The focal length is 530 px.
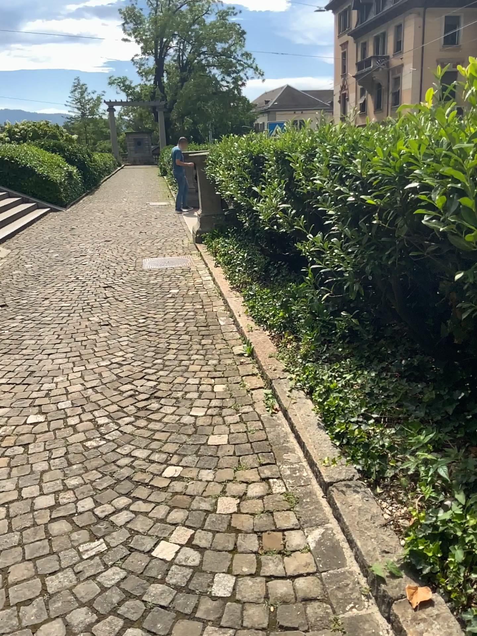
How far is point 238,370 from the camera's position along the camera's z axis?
11.8ft

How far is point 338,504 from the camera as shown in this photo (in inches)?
83.2

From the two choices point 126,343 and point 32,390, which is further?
point 126,343

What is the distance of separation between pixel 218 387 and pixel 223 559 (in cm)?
148

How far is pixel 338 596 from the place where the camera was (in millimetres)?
1755

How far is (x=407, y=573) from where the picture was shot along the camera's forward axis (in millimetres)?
1709

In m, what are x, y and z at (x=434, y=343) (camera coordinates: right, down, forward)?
(1.09, 0.18, 2.93)

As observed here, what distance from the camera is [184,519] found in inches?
84.9

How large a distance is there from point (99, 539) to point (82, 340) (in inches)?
95.7

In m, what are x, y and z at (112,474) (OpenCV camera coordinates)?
(-0.59, 0.76, 2.47)

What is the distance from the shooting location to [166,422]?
116 inches

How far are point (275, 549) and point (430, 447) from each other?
0.78 metres

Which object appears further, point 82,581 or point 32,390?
point 32,390

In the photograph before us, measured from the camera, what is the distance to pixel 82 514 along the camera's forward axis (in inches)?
86.3

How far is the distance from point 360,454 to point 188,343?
6.78 feet

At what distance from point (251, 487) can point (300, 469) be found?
25 cm

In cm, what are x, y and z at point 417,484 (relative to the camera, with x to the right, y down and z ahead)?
(70, 67, 206)

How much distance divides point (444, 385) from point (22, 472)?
82.7 inches

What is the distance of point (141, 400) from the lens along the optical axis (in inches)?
127

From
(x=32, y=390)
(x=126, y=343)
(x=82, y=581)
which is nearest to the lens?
(x=82, y=581)

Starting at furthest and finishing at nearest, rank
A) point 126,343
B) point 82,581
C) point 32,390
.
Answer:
point 126,343
point 32,390
point 82,581

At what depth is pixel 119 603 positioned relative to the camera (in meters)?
1.76

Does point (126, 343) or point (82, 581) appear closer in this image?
point (82, 581)
